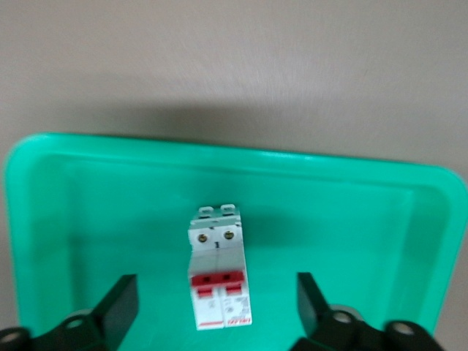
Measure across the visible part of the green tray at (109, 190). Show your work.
Physical span ≈ 33.1 cm
Edge pixels: (10, 235), (453, 270)
Apparent span = √((453 - 10)² + (270 - 235)²) = 444 px
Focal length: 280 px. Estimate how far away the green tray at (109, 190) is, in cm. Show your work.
Depth = focal length × physical span / apparent span = 280 × 33.1 / 444 = 20.9 cm
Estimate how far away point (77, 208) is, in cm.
22.9
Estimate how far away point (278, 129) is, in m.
0.22
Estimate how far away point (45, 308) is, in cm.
22.8
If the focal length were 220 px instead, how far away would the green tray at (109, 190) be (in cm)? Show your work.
Depth = focal length × physical span / apparent span = 220 × 33.1 / 444 = 16.4 cm
